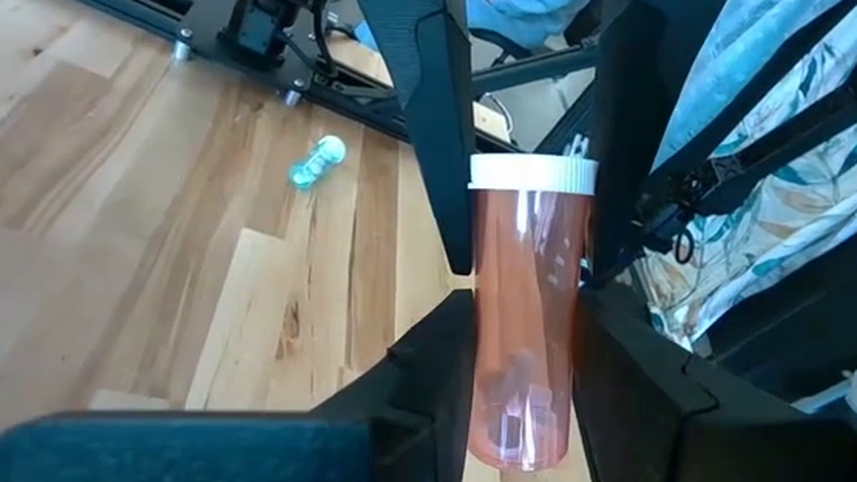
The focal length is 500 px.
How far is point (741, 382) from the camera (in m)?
0.067
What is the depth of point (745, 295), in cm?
245.9
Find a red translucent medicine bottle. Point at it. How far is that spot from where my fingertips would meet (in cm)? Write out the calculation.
Where the fingertips would meet: at (531, 315), depth ≈ 11.0 cm
Red translucent medicine bottle: at (524, 302), depth ≈ 9.6 cm
Forward = object depth - fingertip depth = 9.6 - 11.0 = -1.4 cm
Right of the fingertips ≈ -0.3 cm
Down from the fingertips ≈ -0.5 cm
Straight-line distance = √(forward² + right² + down²) = √((-1.4)² + (-0.3)² + (-0.5)²) = 1.5 cm
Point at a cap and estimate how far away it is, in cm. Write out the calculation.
Pixel: (531, 176)
Edges: (471, 169), (595, 176)
Size in pixels = √((595 - 471)² + (176 - 169)²) = 124 px
Real size ≈ 2.4 cm
Depth = focal length · real size / size in pixels = 500 · 2.4 / 124 = 9.7 cm
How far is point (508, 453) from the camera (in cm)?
9.9
